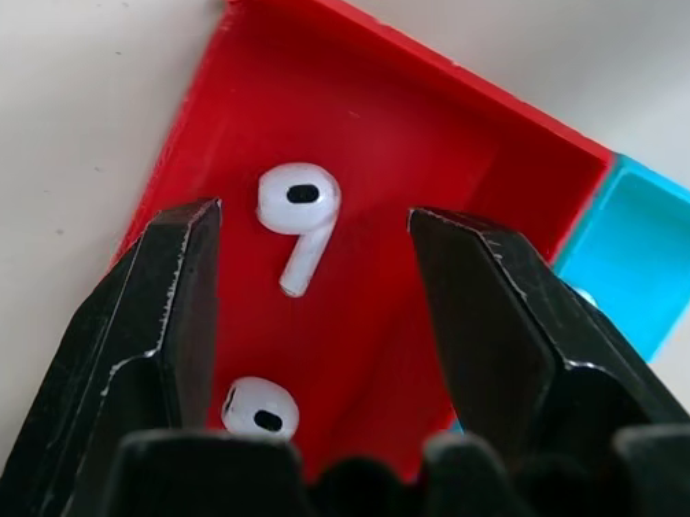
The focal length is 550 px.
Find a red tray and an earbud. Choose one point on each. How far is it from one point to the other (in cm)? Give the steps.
Red tray: pixel (305, 81), depth ≈ 11.2 cm
Earbud: pixel (299, 195), depth ≈ 11.3 cm
Offset across the image ≈ 2.3 cm
Depth offset = 11.3 - 11.2 = 0.1 cm
Total distance = √(offset across the image² + depth offset²) = √(2.3² + 0.1²) = 2.3 cm
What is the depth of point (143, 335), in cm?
6.3
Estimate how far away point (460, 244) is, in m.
0.087
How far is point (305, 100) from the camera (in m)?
0.113
